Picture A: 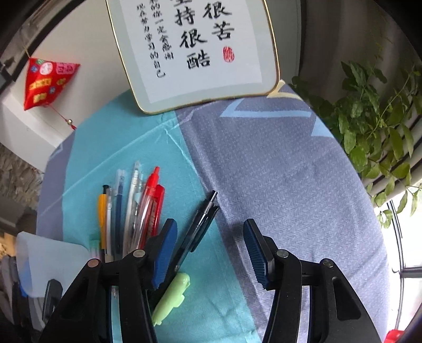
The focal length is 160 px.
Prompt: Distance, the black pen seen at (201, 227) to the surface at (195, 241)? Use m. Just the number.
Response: 0.014

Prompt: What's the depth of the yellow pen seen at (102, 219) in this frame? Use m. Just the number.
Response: 0.155

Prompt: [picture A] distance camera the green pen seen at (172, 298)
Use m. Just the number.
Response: 0.106

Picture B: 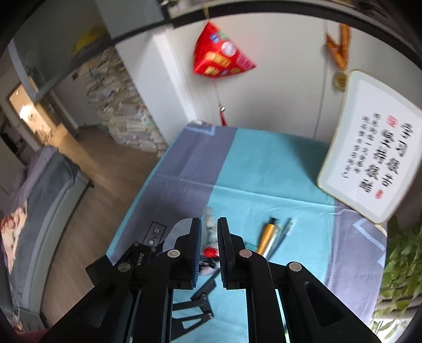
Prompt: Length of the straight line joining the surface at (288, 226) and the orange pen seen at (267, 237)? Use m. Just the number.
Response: 0.046

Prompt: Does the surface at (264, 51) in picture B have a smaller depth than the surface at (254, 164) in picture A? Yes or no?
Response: No.

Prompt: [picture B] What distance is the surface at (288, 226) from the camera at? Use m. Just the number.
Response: 0.252

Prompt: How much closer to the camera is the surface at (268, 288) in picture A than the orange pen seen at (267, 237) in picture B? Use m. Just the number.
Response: 0.181

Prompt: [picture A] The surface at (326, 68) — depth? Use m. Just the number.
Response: 0.401

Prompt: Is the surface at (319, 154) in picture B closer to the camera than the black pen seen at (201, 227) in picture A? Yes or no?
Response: No.

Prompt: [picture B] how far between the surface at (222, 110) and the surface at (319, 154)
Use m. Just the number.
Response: 0.334

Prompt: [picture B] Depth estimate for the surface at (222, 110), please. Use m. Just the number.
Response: 0.505

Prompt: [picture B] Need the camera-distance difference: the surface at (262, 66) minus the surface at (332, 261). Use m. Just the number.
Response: 0.212

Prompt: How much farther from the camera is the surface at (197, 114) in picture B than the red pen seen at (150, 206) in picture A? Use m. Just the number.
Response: 0.570

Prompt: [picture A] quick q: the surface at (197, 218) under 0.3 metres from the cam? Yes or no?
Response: Yes.

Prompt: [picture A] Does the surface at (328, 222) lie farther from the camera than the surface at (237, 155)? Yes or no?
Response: No.

